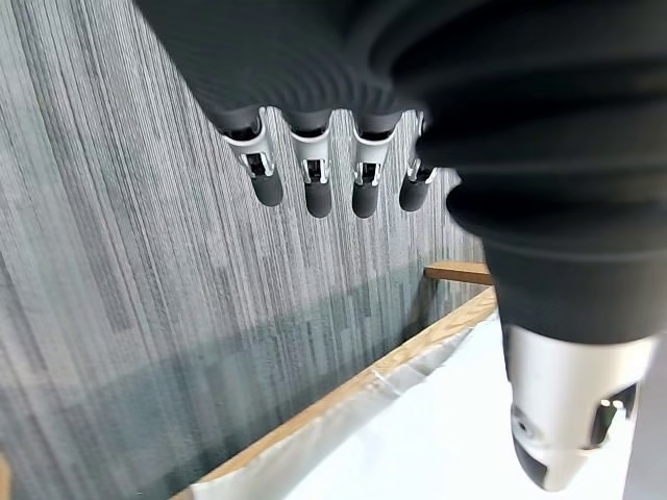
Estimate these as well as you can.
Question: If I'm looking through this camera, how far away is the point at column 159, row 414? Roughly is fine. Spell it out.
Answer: sixty-two centimetres

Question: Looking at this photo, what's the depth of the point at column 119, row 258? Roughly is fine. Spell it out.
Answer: fifty-four centimetres

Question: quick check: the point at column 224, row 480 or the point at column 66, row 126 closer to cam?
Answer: the point at column 224, row 480

